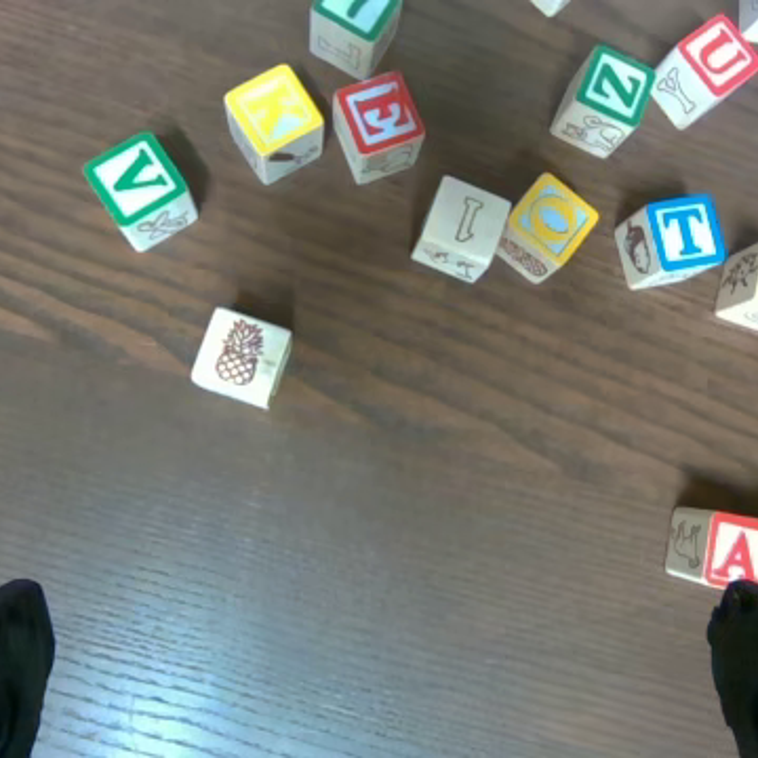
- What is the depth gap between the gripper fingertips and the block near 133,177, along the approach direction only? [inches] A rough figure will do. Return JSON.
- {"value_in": 8}
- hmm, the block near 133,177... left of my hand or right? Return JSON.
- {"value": "left"}
